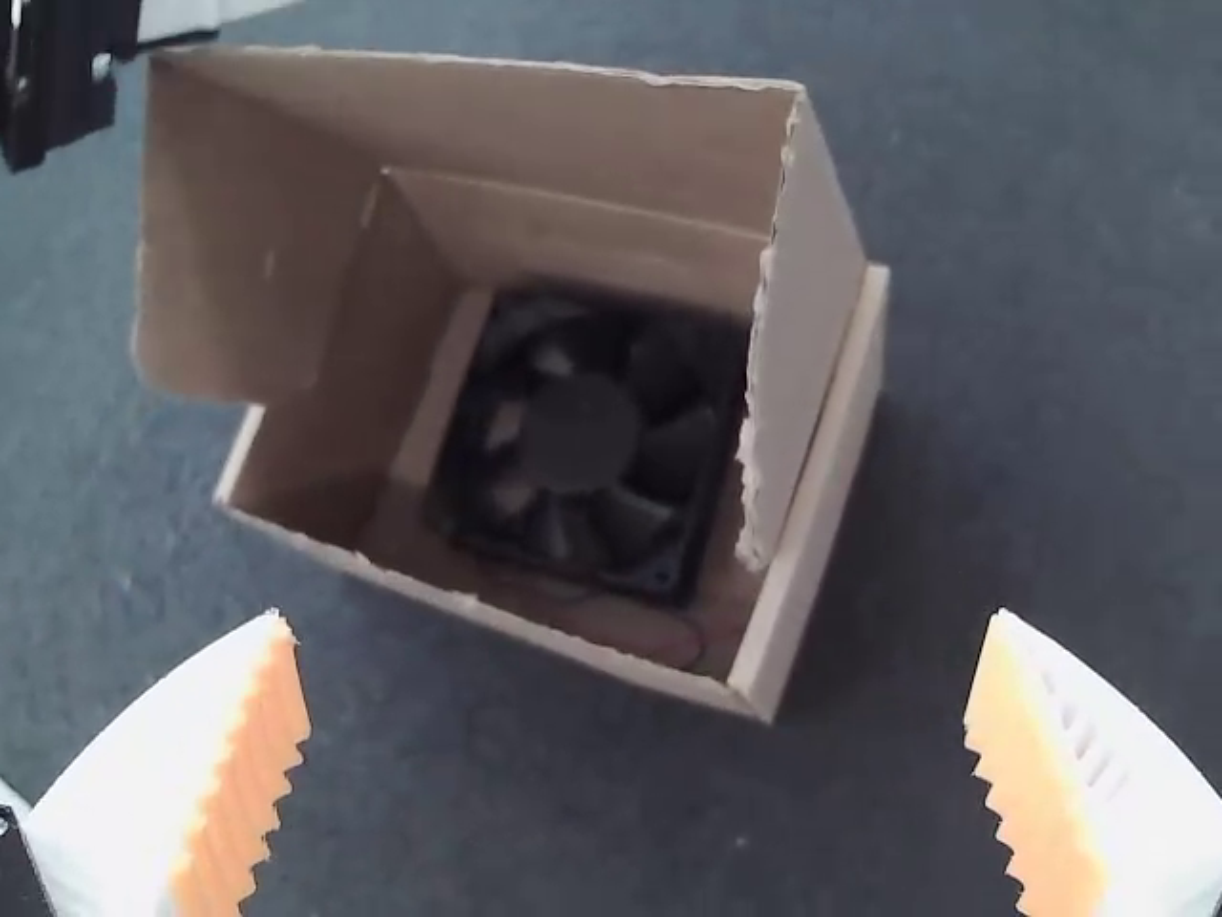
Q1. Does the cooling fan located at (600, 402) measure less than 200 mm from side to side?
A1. yes

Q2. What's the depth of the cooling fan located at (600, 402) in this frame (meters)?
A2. 0.357 m

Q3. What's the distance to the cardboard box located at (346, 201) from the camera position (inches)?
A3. 12.9 in

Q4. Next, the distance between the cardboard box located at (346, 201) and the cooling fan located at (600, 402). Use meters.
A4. 0.111 m

